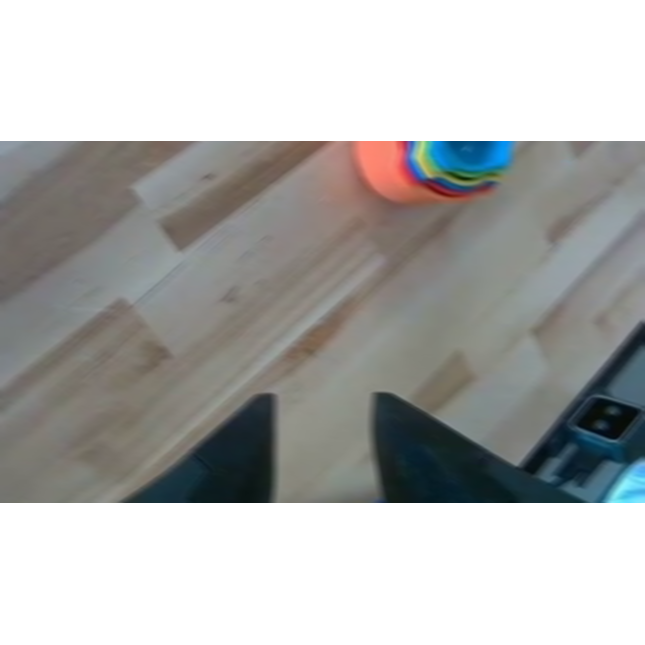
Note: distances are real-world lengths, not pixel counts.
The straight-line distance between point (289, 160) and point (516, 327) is 23.9 cm.
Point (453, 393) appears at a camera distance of 38.1 cm.
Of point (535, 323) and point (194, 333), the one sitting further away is point (535, 323).
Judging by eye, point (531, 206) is 40.4 cm from the camera.
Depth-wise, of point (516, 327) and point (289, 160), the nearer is point (289, 160).
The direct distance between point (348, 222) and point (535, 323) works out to 20.4 cm.
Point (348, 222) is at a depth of 32.1 cm.
